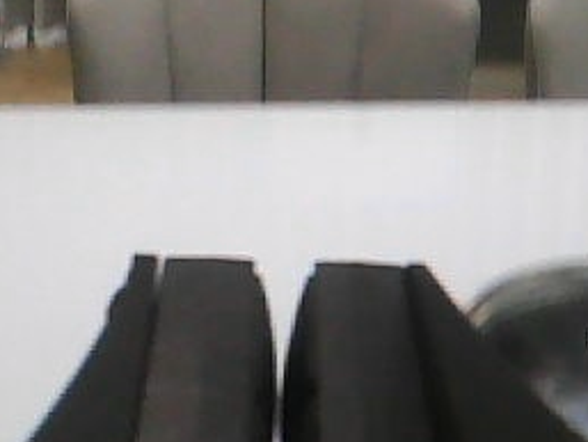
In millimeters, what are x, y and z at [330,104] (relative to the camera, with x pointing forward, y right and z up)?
(1369, 45, 142)

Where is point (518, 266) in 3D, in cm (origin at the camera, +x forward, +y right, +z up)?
(65.4, 12.9, -2.6)

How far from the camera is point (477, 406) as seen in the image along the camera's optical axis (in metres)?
0.09

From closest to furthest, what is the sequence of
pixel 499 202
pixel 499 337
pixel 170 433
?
pixel 170 433 < pixel 499 337 < pixel 499 202

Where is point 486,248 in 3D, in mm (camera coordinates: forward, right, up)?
(677, 114, -16)

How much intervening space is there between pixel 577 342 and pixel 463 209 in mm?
346

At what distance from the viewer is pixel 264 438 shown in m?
0.09

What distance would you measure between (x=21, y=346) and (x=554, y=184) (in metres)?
0.39

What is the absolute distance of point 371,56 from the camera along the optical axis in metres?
1.34

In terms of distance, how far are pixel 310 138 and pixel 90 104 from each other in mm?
489

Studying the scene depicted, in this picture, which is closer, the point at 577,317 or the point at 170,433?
the point at 170,433

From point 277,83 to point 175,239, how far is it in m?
0.72

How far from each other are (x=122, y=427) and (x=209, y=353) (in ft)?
0.04

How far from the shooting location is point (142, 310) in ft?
0.34

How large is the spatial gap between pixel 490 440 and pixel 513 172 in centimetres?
71.9

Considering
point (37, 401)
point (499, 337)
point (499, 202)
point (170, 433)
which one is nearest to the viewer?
point (170, 433)

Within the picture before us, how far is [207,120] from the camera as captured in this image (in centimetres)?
88.6

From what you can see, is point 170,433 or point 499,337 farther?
point 499,337

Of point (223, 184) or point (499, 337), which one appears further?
point (223, 184)

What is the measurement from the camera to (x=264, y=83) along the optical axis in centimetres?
138.6

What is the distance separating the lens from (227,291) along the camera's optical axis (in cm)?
10.8

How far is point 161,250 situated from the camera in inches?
26.24

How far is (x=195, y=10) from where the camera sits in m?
1.33
